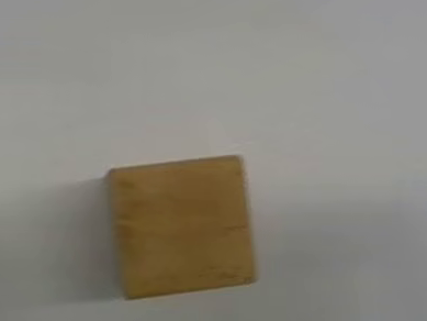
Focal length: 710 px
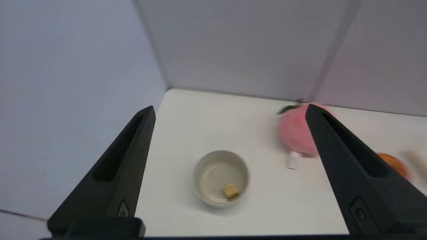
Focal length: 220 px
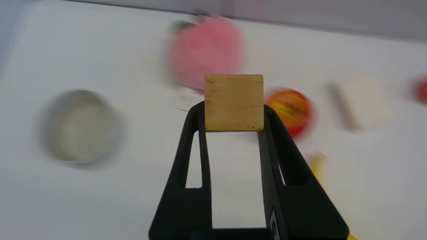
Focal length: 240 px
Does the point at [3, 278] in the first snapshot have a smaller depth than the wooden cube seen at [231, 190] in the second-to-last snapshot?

Yep

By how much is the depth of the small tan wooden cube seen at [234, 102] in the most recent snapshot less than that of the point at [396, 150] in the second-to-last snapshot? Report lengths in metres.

0.366 m

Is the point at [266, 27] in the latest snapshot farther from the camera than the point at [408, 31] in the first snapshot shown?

Yep

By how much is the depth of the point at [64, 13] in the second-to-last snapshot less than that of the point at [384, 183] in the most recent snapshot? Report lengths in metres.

0.087 m

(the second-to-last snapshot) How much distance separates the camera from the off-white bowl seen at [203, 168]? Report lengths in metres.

0.468 m

